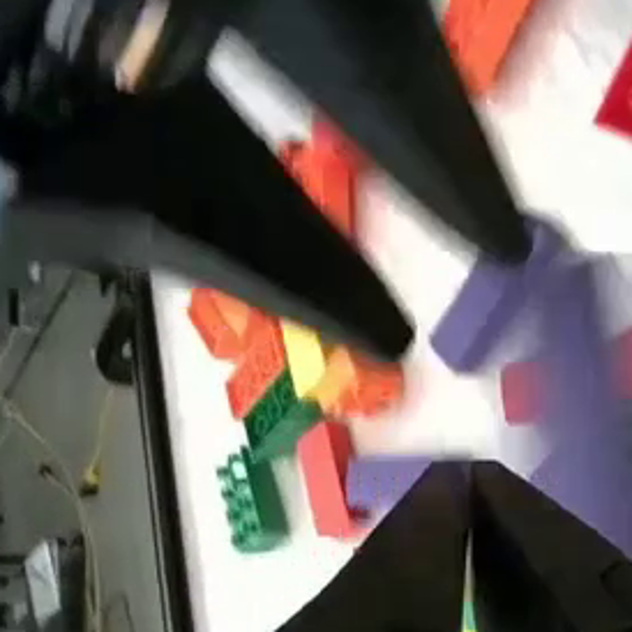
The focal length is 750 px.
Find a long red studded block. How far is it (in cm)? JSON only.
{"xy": [326, 439], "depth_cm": 40.5}
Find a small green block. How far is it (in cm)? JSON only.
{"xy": [280, 418], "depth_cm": 43.2}
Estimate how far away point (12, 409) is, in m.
4.25
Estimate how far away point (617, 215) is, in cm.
29.7
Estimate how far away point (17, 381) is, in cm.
424.2
